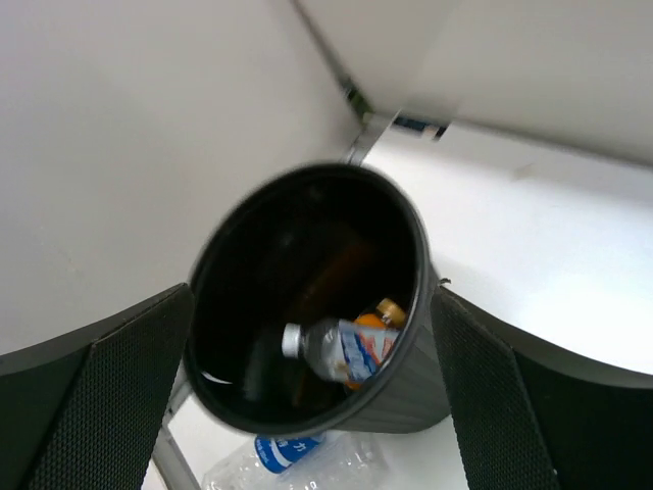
[INFO] the bin seen at column 328, row 240 offset from gripper (L/R): 0.6 cm to the right.
[INFO] the bin seen at column 328, row 240 forward distance from tips along the approach axis: 20.6 cm.
